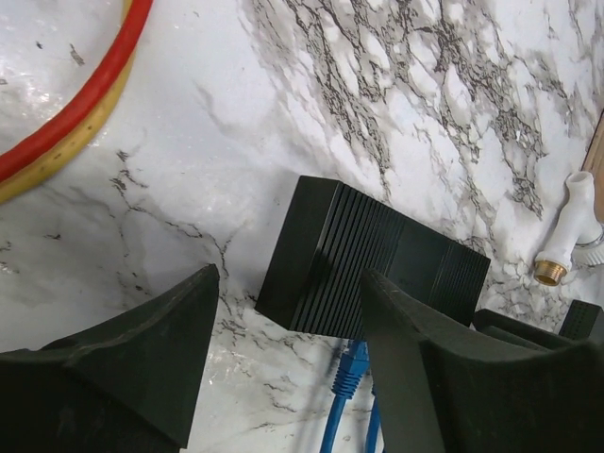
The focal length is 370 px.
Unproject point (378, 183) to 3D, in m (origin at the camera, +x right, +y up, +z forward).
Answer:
(0.041, 0.026, 0.203)

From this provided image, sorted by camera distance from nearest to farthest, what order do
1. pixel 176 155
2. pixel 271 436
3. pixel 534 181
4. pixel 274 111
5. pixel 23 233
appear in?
pixel 23 233
pixel 176 155
pixel 274 111
pixel 271 436
pixel 534 181

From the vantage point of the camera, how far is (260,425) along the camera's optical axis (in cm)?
18.4

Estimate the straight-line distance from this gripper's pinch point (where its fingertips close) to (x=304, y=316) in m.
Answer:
0.018

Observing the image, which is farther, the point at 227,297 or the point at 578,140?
the point at 578,140

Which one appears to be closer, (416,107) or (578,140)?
(416,107)

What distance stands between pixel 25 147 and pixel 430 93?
198mm

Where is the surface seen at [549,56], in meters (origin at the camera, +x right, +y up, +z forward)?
(0.194, 0.138, 0.289)

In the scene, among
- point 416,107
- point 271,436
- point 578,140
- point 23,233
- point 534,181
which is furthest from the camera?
point 578,140

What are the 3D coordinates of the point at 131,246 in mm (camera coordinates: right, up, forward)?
(-64, -6, 136)

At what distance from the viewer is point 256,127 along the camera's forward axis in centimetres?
15.7

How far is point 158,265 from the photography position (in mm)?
143

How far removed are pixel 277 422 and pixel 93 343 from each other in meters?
0.141

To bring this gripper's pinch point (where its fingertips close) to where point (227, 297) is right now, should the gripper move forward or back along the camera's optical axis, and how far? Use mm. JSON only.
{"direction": "back", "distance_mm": 25}

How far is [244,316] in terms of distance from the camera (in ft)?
0.552

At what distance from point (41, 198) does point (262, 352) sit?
0.367ft

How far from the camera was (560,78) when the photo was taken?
304 mm

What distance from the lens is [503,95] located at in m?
0.260

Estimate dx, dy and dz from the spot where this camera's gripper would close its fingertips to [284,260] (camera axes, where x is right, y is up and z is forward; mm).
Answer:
(-2, 5, 15)

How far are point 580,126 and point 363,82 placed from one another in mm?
279

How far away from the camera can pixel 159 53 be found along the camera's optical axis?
0.130 m

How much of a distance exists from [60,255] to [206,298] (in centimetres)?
5.7

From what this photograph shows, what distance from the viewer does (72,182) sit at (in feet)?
0.400

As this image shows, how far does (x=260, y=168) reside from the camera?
161mm

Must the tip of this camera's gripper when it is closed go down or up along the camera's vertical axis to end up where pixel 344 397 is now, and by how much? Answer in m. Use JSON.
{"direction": "down", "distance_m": 0.071}

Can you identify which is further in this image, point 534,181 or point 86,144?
point 534,181

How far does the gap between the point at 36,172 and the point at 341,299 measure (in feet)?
0.401
